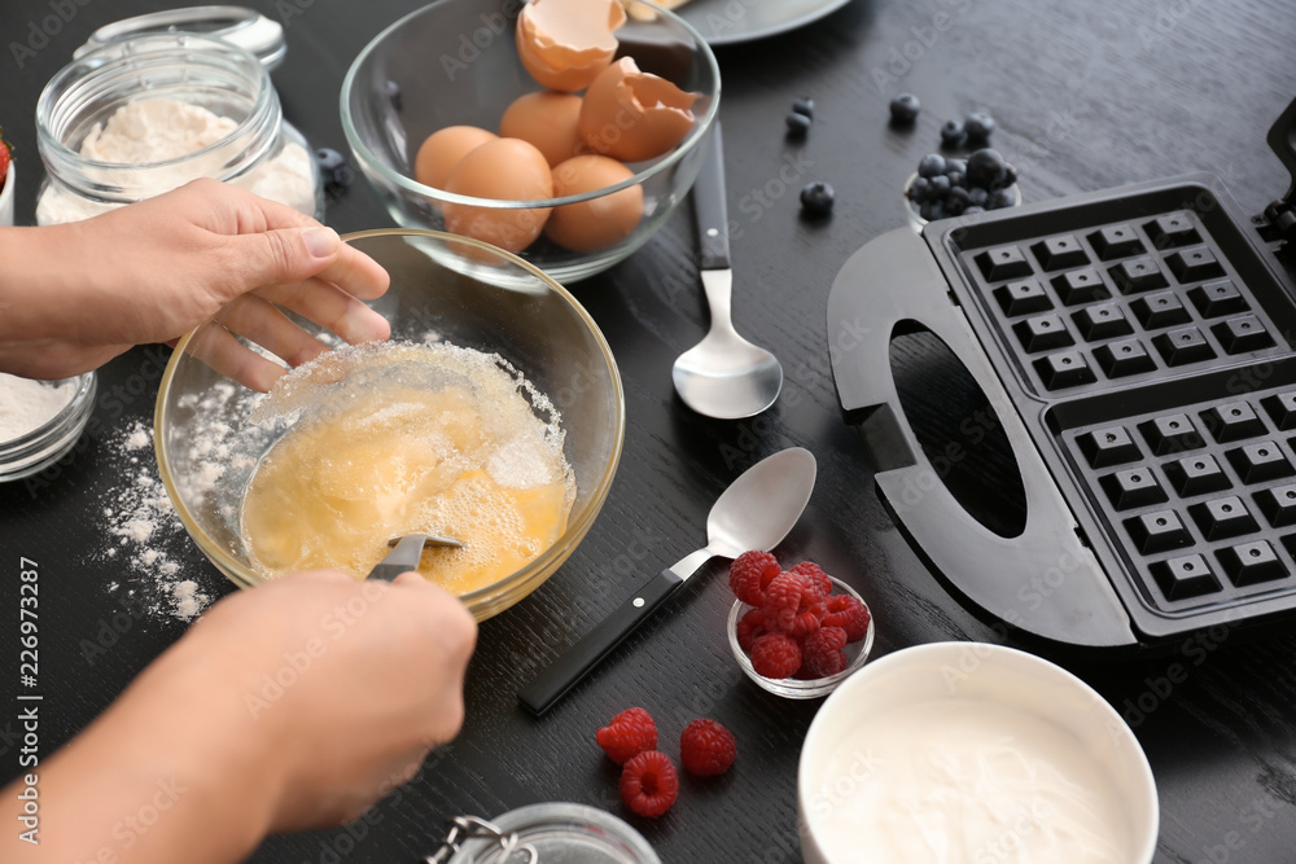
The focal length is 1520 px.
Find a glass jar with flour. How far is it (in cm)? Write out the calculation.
Pixel: (166, 128)
Opposite edges: (36, 126), (303, 139)
Size in the image = sqrt((303 - 36)**2 + (139 - 126)**2) = 267 px
Physical size ~ 12.7 cm
Depth = focal length * physical size / size in the image = 1520 * 12.7 / 267 = 72.3 cm
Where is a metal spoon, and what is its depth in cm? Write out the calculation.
Pixel: (723, 349)
Opposite edges: (716, 126), (731, 419)
Size in the image = sqrt((731 - 716)**2 + (419 - 126)**2) = 293 px
Physical size ~ 13.3 cm
Depth = focal length * physical size / size in the image = 1520 * 13.3 / 293 = 69.0 cm
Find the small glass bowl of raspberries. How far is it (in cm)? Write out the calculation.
Pixel: (796, 626)
Opposite edges: (730, 571), (853, 671)
Size in the image = sqrt((853 - 730)**2 + (671 - 571)**2) = 159 px
Physical size ~ 6.1 cm
Depth = focal length * physical size / size in the image = 1520 * 6.1 / 159 = 58.3 cm
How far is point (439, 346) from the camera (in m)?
0.68
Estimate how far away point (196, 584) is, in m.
0.62
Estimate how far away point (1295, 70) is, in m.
0.81
